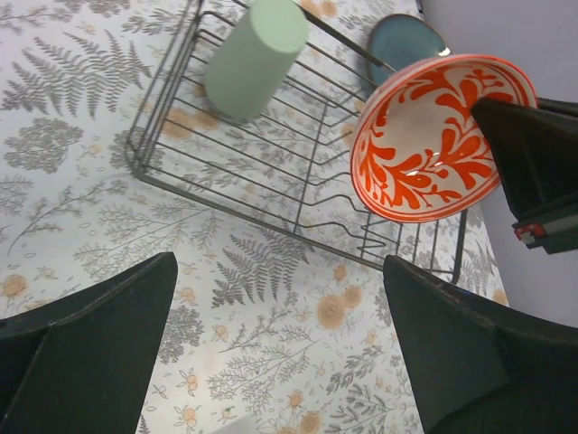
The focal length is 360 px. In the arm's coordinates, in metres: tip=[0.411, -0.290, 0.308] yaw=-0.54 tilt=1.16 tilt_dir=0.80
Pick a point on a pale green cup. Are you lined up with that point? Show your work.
Pale green cup: at (247, 68)
Where the gripper would land if it went straight down: (164, 285)
Offset right in the picture: about 0.044 m
Offset up in the picture: about 0.211 m
Picture right, in the arm's axes = (cos(yaw), sin(yaw)) = (cos(-0.54), sin(-0.54)) = (0.858, -0.514)
Picture up, in the arm's axes = (-sin(yaw), cos(yaw)) = (0.514, 0.858)
Move = offset right * picture right + offset up * picture up = 0.044 * (0.858, -0.514) + 0.211 * (0.514, 0.858) = (0.146, 0.158) m
Target = tip + move = (0.411, -0.290) + (0.146, 0.158) = (0.557, -0.132) m
Length of the move = sqrt(0.146^2 + 0.158^2) = 0.215 m
Lined up (within 0.02 m)? 0.215 >= 0.02, so no
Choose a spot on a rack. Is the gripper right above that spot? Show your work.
Rack: at (274, 171)
Where the gripper would land if it went straight down: (164, 285)
Offset right in the picture: about 0.129 m
Offset up in the picture: about 0.153 m
Picture right, in the arm's axes = (cos(yaw), sin(yaw)) = (cos(-0.54), sin(-0.54)) = (0.858, -0.514)
Picture up, in the arm's axes = (-sin(yaw), cos(yaw)) = (0.514, 0.858)
Move = offset right * picture right + offset up * picture up = 0.129 * (0.858, -0.514) + 0.153 * (0.514, 0.858) = (0.189, 0.065) m
Target = tip + move = (0.411, -0.290) + (0.189, 0.065) = (0.600, -0.225) m
Length of the move = sqrt(0.189^2 + 0.065^2) = 0.200 m
Lined up (within 0.02 m)? 0.200 >= 0.02, so no
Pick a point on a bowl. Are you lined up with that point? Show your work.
Bowl: at (422, 162)
Where the gripper would land if it went straight down: (164, 285)
Offset right in the picture: about 0.138 m
Offset up in the picture: about 0.085 m
Picture right, in the arm's axes = (cos(yaw), sin(yaw)) = (cos(-0.54), sin(-0.54)) = (0.858, -0.514)
Picture up, in the arm's axes = (-sin(yaw), cos(yaw)) = (0.514, 0.858)
Move = offset right * picture right + offset up * picture up = 0.138 * (0.858, -0.514) + 0.085 * (0.514, 0.858) = (0.162, 0.002) m
Target = tip + move = (0.411, -0.290) + (0.162, 0.002) = (0.573, -0.288) m
Length of the move = sqrt(0.162^2 + 0.002^2) = 0.162 m
Lined up (within 0.02 m)? 0.162 >= 0.02, so no
